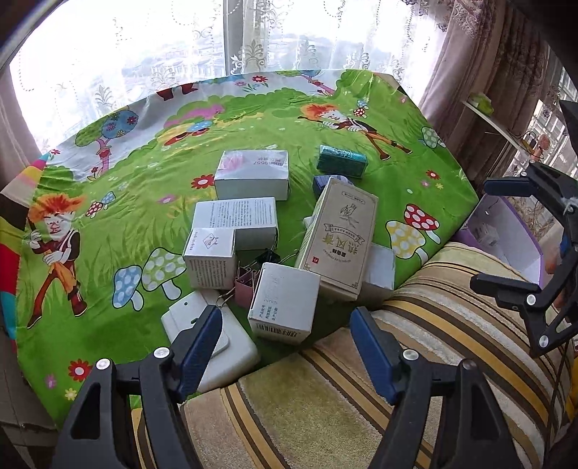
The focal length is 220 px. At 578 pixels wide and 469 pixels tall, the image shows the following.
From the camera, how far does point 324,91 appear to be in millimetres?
509

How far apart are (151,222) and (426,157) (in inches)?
19.93

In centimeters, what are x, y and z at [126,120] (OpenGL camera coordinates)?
(-38.4, 31.3, -37.0)

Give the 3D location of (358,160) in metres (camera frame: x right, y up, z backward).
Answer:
(0.102, 0.125, -0.282)

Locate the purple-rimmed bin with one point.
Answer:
(506, 235)

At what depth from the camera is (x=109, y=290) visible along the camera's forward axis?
192 mm

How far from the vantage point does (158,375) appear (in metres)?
0.058

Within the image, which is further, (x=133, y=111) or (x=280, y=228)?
(x=133, y=111)

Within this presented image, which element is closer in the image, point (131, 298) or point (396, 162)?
point (131, 298)

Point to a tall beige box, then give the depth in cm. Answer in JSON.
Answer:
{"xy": [338, 238], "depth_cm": 17.2}

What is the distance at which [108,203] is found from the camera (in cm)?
26.6

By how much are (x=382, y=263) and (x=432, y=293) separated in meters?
0.056

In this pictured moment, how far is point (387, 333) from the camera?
0.279ft

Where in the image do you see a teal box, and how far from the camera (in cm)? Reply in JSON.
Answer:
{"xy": [341, 161], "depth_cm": 28.7}

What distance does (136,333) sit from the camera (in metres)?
0.171

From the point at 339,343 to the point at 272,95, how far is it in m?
0.570

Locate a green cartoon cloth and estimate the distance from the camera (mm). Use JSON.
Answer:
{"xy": [126, 224], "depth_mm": 244}

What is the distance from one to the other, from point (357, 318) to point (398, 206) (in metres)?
0.237

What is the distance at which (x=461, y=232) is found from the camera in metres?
0.272

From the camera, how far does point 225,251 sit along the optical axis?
173 millimetres

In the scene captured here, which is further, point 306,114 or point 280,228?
point 306,114
